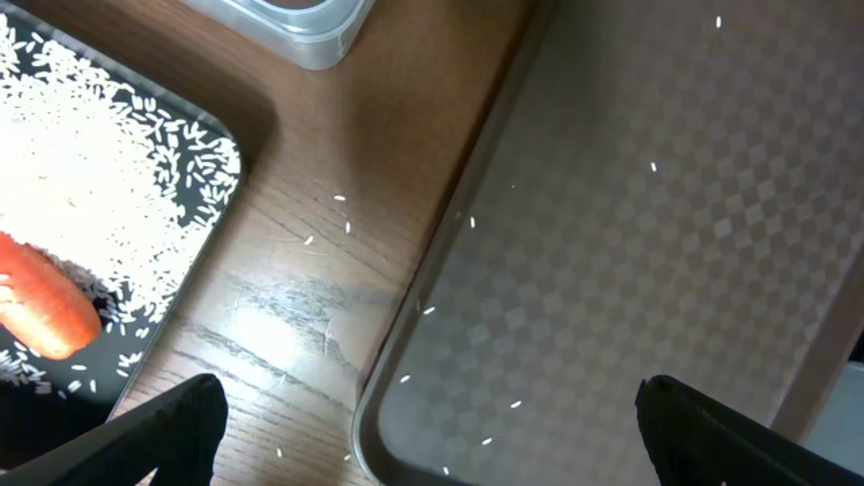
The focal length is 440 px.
Prompt: How far off is the black tray @ (x=49, y=417) from the hand's fingertips?
[A] 10.1 cm
[B] 15.8 cm
[C] 24.7 cm
Response: [C] 24.7 cm

Prompt: From the tips of the fingers, how far forward along the approach axis is the carrot?
[A] 9.8 cm
[B] 6.4 cm
Response: [A] 9.8 cm

Prompt: lateral offset of the carrot from the gripper fingers?
[A] right by 18.2 cm
[B] left by 18.2 cm
Response: [B] left by 18.2 cm

